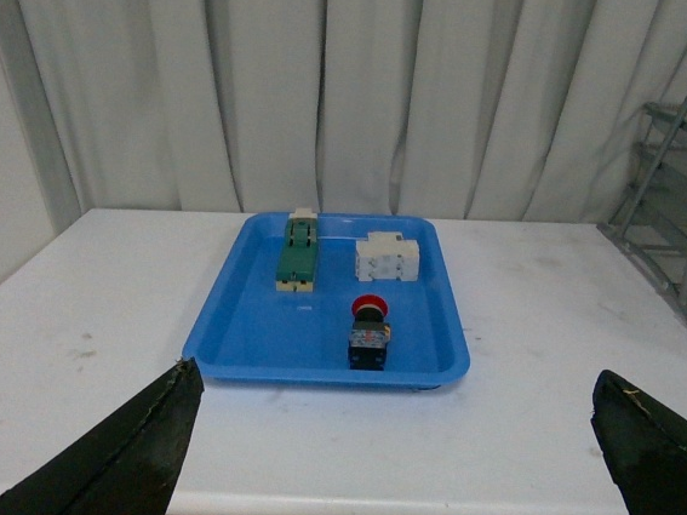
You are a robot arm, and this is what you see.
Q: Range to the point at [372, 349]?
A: 45.2 centimeters.
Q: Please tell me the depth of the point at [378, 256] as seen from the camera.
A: 59.0 centimeters.
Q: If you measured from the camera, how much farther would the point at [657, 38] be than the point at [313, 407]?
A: 15.8 centimeters.
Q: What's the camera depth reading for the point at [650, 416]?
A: 8.2 centimeters.
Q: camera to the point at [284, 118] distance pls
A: 66.6 centimeters.
